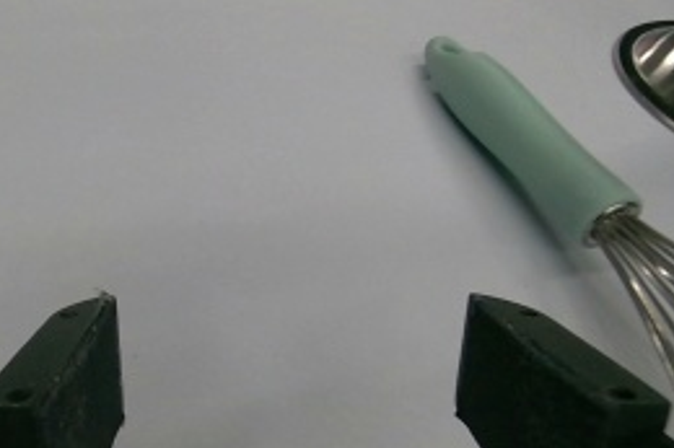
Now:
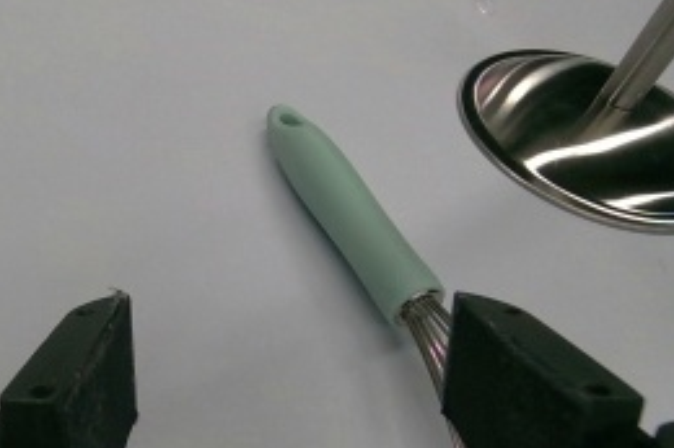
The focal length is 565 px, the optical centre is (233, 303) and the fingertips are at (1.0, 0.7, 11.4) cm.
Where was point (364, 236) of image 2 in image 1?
[544, 154]
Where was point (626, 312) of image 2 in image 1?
out of view
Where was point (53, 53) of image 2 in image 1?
out of view
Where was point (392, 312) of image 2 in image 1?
[580, 229]
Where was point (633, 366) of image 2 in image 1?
out of view
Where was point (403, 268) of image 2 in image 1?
[590, 183]
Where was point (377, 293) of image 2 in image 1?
[559, 210]
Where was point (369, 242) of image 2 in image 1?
[550, 159]
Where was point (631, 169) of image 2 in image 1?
out of view
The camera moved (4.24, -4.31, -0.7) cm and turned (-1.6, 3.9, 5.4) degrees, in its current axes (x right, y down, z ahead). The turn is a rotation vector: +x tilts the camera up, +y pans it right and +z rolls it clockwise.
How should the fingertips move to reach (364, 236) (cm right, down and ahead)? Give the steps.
In image 1: (544, 154)
Lens distortion: small
Corrected for the turn = (544, 154) rotated by (1.6, -3.9, -5.4) degrees = (482, 116)
Parallax in y = 116 − 236 = -120 px
Pixels from centre = 116 − 303 = -187 px
Depth = (focal length × move down − pixels from centre × move ahead) / parallax = (565 × (-4.31) − (-187) × (-0.7)) / (-120) = (-2435.15 − 130.9) / (-120) = -2566.05 / (-120) = 21.4 cm
Right of the camera = (x − centre x) × depth / focal length = (364 − 233) × 21.4 / 565 = 5.0 cm
Down from the camera = (y − centre y) × depth / focal length = (236 − 303) × 21.4 / 565 = -2.5 cm
Offset = (right, down, depth) − fingertips = (5.0, -2.5, 21.4) − (1.0, 0.7, 11.4) = (4.0, -3.2, 10.0) cm
Between the fingers? no
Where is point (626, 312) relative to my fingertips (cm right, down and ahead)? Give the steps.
In image 1: out of view, so can't triangulate
Estimated depth ≈ 22.9 cm
Right of the camera ≈ 16.1 cm
Down from the camera ≈ 0.4 cm
Offset = (right, down, depth) − fingertips = (16.1, 0.4, 22.9) − (1.0, 0.7, 11.4) = (15.1, -0.3, 11.5) cm
Between the fingers? no
